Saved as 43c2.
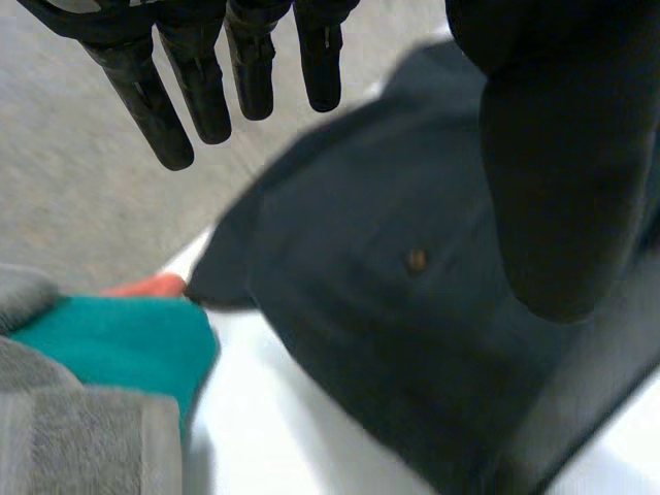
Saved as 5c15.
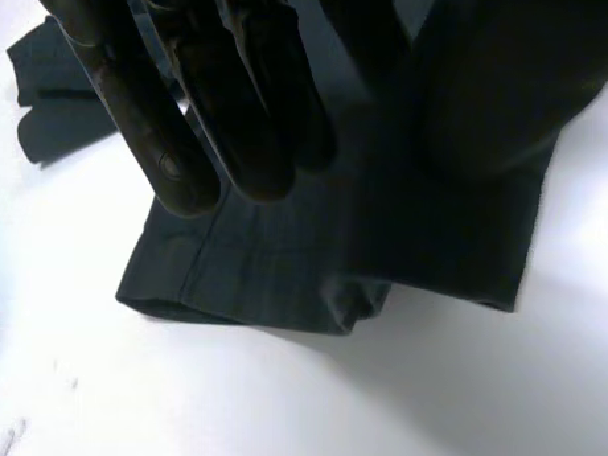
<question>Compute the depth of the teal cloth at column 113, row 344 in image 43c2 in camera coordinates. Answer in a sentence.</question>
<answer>I'd say 27.5 cm.</answer>
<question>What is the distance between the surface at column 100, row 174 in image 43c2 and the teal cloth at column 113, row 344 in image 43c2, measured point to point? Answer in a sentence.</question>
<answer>It comes to 41.1 cm.</answer>
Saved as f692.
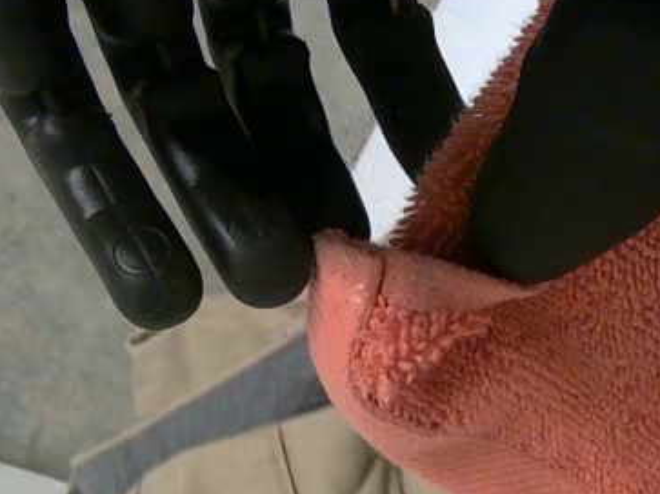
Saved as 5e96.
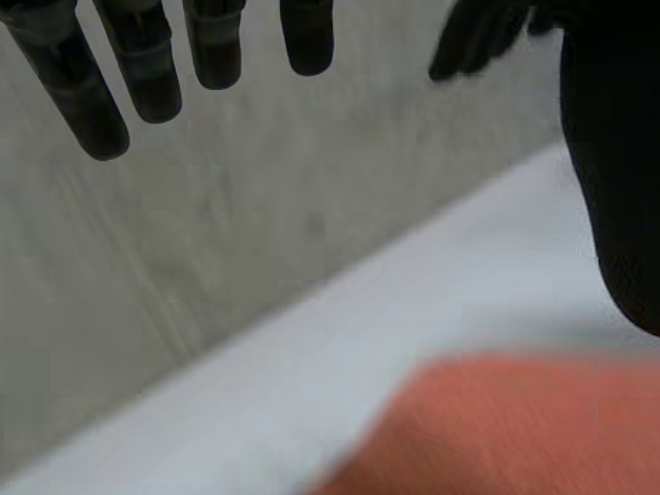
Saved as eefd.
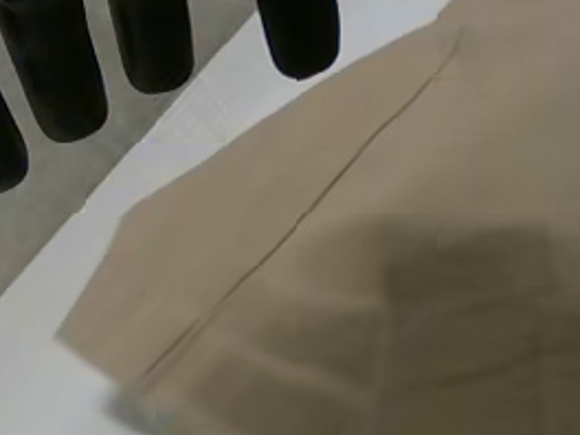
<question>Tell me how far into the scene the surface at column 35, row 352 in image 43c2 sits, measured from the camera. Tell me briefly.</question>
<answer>Somewhere near 24.2 cm.</answer>
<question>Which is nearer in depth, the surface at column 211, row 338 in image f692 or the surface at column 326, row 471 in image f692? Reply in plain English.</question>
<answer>The surface at column 326, row 471 in image f692, it seems.</answer>
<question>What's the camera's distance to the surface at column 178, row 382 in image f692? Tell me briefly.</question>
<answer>Looks like 34.7 cm.</answer>
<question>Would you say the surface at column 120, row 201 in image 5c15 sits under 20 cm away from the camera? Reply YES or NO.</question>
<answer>NO</answer>
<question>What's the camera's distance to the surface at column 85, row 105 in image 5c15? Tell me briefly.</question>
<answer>Looks like 40.5 cm.</answer>
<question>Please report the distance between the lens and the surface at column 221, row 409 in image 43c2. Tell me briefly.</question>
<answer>Maybe 27.4 cm.</answer>
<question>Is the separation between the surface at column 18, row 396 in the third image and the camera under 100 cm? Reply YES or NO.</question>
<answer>YES</answer>
